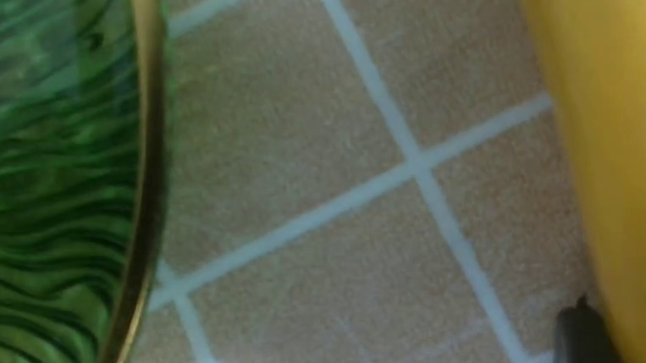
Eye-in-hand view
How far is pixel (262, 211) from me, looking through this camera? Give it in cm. 13.7
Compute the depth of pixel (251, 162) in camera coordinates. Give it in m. 0.136
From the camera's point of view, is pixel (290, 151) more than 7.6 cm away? Yes
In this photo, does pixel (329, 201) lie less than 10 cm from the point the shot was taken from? No
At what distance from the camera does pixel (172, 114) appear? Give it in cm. 13.9
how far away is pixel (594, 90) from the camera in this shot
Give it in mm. 100
